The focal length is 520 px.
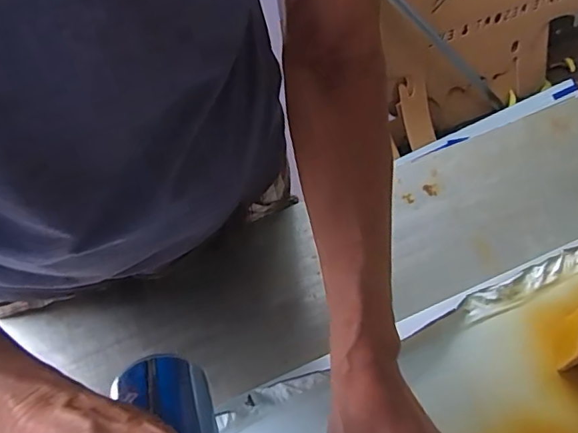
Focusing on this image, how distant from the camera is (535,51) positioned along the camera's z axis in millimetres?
1664

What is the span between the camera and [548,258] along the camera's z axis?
528 millimetres

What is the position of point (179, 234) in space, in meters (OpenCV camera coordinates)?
(-0.083, 0.015, 0.403)

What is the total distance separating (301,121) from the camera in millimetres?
396

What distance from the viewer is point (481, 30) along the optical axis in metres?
1.52

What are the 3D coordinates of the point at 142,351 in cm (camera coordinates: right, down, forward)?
(-14.0, 13.2, 50.2)

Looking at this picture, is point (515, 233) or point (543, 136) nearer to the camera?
point (515, 233)

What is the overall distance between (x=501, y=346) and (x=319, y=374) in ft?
0.59

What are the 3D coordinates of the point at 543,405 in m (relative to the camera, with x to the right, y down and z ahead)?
(0.231, 0.172, 0.451)

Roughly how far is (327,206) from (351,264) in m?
0.05

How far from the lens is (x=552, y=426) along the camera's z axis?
0.44m

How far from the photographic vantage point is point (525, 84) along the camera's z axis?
1.70m

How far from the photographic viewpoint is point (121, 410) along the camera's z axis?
259 millimetres

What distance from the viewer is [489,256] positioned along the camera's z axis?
1.816 ft

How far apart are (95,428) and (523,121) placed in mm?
630

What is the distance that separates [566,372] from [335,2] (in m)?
0.38

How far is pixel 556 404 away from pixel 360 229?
10.34 inches

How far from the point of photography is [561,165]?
0.64m

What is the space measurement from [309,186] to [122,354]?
25.4cm
